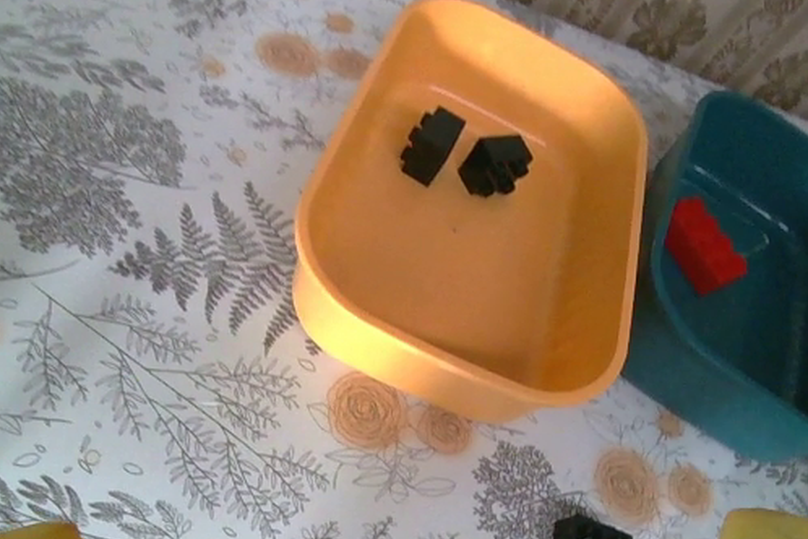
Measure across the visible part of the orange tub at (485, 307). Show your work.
True size ≈ 16.2 cm
Opposite edges: (329, 141), (632, 293)
Size in pixels = sqrt((632 - 329)^2 + (293 - 141)^2) = 339 px
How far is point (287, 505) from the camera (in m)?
0.272
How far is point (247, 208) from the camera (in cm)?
33.7
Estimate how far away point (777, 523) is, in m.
0.083
